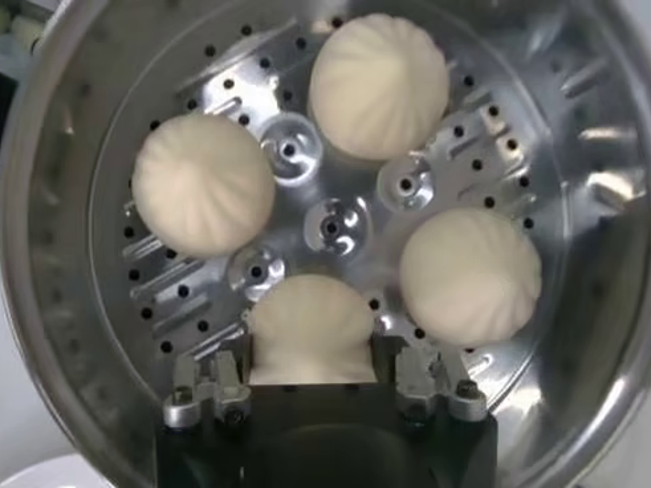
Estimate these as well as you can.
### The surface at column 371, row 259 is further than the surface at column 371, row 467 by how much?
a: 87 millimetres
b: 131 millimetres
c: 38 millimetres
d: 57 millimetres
b

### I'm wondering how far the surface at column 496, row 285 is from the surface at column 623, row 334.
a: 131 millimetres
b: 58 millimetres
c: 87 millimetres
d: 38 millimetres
b

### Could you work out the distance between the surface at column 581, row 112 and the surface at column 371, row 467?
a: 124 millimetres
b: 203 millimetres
b

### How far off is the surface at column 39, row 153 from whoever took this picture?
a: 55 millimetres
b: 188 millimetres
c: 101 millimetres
b

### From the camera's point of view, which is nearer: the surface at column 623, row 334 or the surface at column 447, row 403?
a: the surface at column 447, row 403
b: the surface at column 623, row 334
a

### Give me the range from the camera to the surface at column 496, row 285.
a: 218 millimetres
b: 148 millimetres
a

